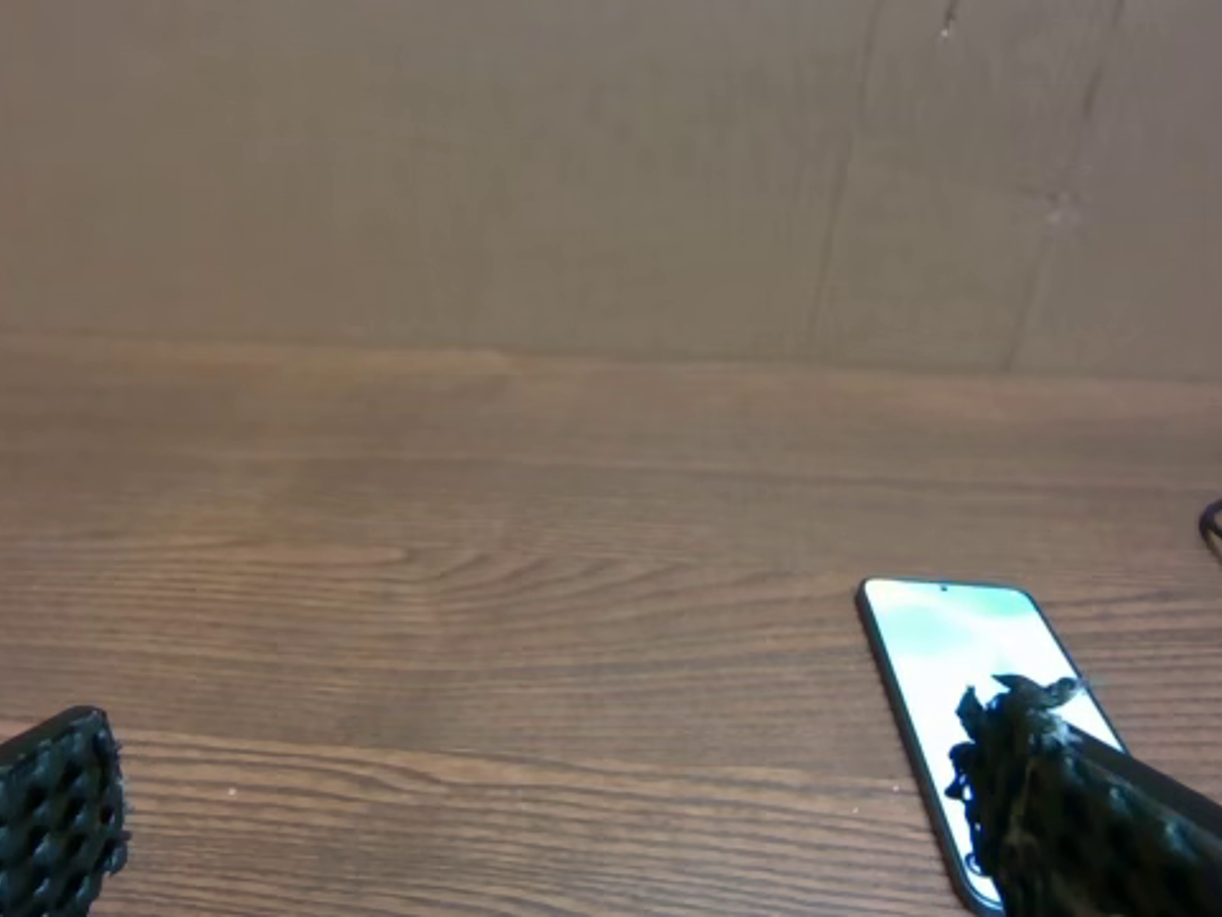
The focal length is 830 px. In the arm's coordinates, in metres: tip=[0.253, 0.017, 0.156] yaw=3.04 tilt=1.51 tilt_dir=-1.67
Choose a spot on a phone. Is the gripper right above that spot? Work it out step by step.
Phone: pixel (955, 632)
Spot straight below the gripper: below the image
Offset right in the image ~ 0.188 m
Offset up in the image ~ 0.199 m
Image right, in the arm's axes = (cos(yaw), sin(yaw)) = (cos(3.04), sin(3.04)) = (-0.995, 0.101)
Image up, in the arm's axes = (-sin(yaw), cos(yaw)) = (-0.101, -0.995)
Move = offset right * image right + offset up * image up = 0.188 * (-0.995, 0.101) + 0.199 * (-0.101, -0.995) = (-0.207, -0.179) m
Target = tip + move = (0.253, 0.017) + (-0.207, -0.179) = (0.046, -0.162) m
Length of the move = sqrt((-0.207)**2 + (-0.179)**2) = 0.274 m
Lined up (within 0.02 m)? 0.274 >= 0.02, so no
